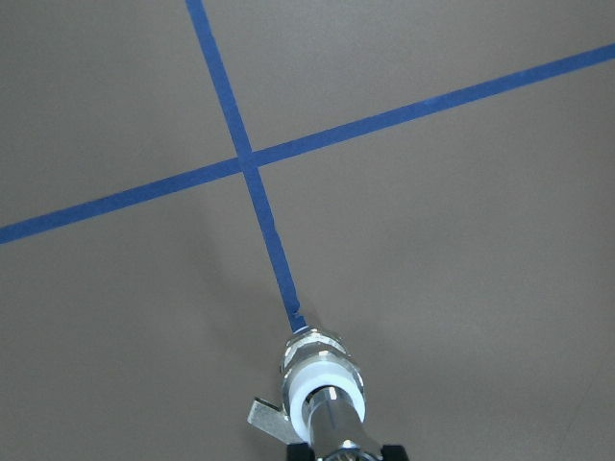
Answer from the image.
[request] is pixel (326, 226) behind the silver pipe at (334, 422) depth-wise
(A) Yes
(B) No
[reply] (A)
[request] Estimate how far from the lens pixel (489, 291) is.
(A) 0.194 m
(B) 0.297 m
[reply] (B)
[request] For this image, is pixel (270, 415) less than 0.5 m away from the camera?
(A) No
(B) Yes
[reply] (B)
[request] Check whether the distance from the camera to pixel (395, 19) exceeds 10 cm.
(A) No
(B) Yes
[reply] (B)
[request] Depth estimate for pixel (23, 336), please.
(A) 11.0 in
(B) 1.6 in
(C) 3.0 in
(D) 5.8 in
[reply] (A)
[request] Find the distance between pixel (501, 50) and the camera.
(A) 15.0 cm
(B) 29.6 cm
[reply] (B)
